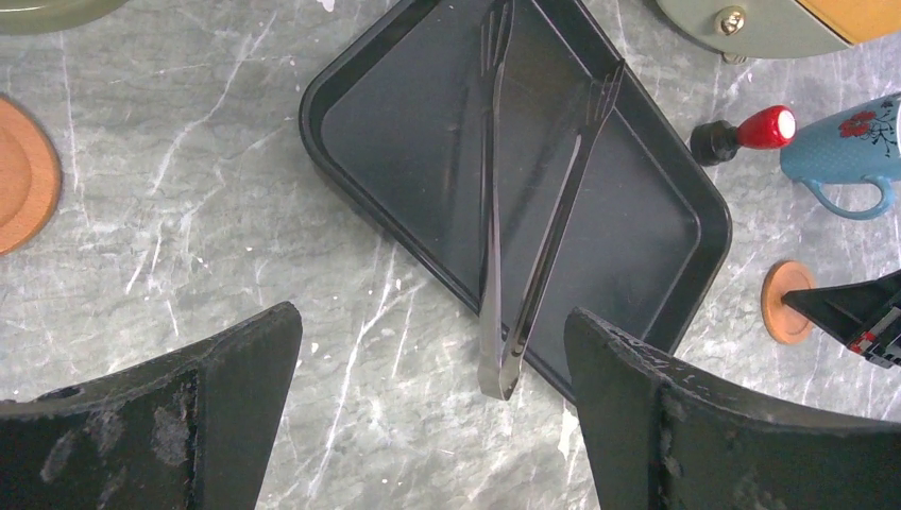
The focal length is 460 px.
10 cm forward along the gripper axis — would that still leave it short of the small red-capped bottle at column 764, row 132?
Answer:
Yep
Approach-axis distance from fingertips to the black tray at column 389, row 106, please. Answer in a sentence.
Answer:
Depth-wise, along the approach, the black tray at column 389, row 106 lies in front of the fingers by 19.4 cm.
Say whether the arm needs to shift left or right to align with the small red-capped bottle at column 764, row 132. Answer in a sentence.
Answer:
To bring the tool in line with the small red-capped bottle at column 764, row 132, nudge it right.
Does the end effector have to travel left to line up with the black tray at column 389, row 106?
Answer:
Yep
